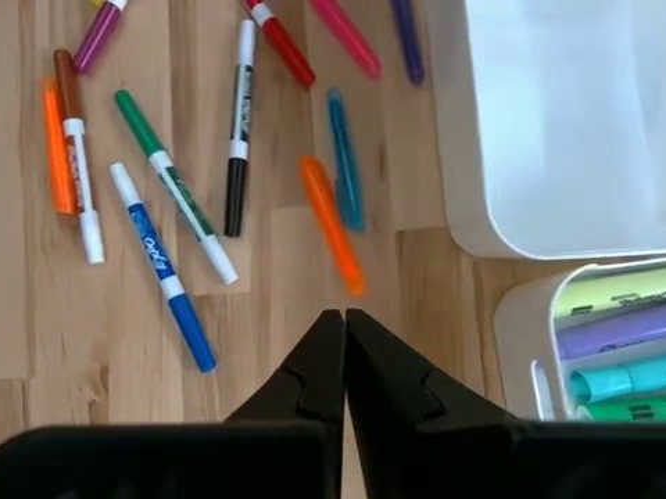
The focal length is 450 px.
(1) Estimate the distance from the camera to point <355, 280>. [centimeters] Roughly is fine.
Solution: That's 26 centimeters.
(2) So how far away from us is point <21, 74> in this picture (centimeters)? Roughly is fine.
Solution: About 27 centimeters.
(3) Distance from point <292, 275> to point <355, 280> (centimeters)? Roughly is fine.
Solution: Looks like 4 centimeters.
(4) Does point <138, 359> lie beyond 60 centimeters of the camera?
Solution: no
(5) How far from the camera would you say point <570, 358> is (centimeters)? Roughly is fine.
Solution: Estimated at 25 centimeters.
